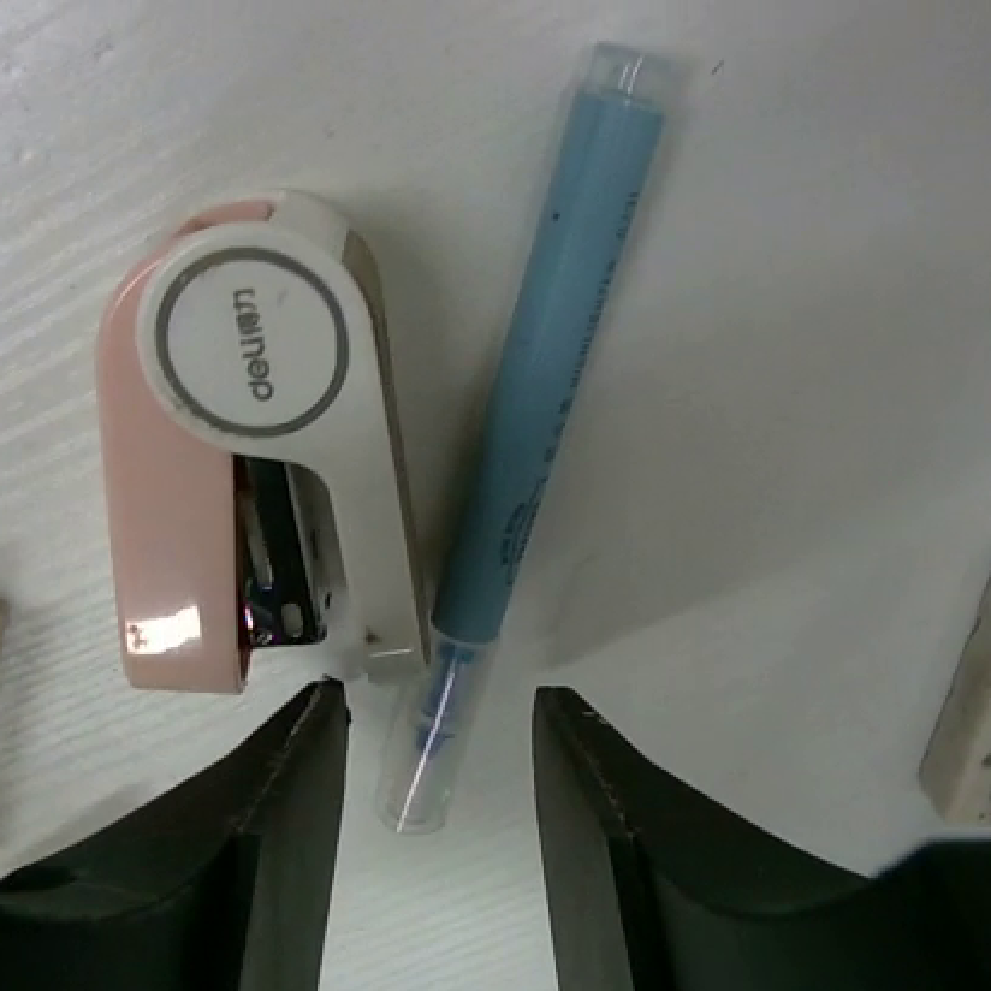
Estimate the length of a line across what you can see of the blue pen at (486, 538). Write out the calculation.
Real span ≈ 12.7 cm
Endpoints: (398, 827), (637, 50)
Span in the image = √((637 − 398)² + (827 − 50)²) = 813 px
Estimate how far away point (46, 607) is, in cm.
14.5
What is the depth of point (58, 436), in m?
0.132
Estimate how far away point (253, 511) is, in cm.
11.7
